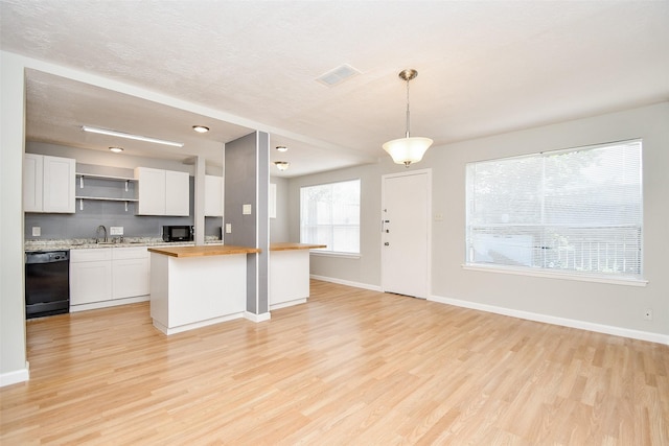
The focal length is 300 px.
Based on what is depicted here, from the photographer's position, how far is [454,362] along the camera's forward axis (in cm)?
274

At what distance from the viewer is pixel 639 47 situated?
87.7 inches

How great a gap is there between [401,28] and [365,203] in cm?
412

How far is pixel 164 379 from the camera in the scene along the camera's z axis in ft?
7.88

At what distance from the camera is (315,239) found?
718cm

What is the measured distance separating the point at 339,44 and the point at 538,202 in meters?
3.37

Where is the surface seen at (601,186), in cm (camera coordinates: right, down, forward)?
(316, -43, 359)

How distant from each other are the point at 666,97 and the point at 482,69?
2.22 meters

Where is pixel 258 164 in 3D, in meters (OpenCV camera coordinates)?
(-0.97, -0.75, 3.88)

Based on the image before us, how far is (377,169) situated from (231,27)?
13.4ft

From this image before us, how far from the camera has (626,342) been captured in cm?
325

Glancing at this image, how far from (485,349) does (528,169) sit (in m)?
2.51

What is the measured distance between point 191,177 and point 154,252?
264cm

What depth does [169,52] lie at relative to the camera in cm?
231

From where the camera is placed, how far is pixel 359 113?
354cm

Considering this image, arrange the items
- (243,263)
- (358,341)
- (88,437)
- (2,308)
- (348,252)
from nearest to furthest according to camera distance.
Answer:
(88,437), (2,308), (358,341), (243,263), (348,252)

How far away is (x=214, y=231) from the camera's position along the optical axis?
630 centimetres

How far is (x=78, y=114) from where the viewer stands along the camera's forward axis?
3.31 meters

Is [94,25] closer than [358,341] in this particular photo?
Yes

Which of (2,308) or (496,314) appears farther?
(496,314)

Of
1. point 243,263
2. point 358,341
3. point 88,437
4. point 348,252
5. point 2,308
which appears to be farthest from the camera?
point 348,252

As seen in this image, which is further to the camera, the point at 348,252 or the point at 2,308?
the point at 348,252

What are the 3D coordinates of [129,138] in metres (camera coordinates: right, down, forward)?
(-2.84, -1.17, 4.20)
